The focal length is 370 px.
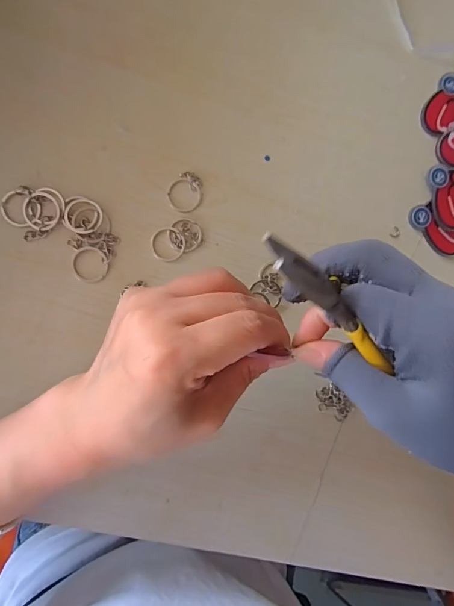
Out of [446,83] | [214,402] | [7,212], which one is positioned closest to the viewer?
[214,402]

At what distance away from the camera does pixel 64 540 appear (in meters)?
0.36

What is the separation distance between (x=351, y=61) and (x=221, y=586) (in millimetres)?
402

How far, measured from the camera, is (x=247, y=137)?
279mm

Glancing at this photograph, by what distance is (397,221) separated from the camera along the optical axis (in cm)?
29.9

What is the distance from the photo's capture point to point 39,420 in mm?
187

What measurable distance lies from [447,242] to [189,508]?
0.29 meters

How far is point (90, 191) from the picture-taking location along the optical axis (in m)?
0.26

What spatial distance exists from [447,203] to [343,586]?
42.55 inches

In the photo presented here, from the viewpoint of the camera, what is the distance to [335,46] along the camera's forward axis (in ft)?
0.96

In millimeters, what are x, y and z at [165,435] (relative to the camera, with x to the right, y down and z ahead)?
(-27, 59, 165)

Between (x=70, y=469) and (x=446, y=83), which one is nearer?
(x=70, y=469)

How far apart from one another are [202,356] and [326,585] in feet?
3.81

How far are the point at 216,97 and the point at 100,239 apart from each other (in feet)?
0.45

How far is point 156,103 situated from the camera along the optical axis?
27.2 cm

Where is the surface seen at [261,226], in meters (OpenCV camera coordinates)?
(0.026, -0.057, 0.281)

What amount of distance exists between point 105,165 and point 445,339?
0.773ft

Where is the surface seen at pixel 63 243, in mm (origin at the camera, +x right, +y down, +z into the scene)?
(-113, -41, 258)

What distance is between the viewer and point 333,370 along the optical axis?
17.7 cm

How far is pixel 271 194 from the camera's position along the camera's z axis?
284 millimetres

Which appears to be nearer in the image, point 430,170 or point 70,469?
point 70,469

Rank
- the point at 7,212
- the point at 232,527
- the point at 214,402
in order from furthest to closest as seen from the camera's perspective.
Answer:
the point at 232,527, the point at 7,212, the point at 214,402

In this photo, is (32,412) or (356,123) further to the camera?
(356,123)
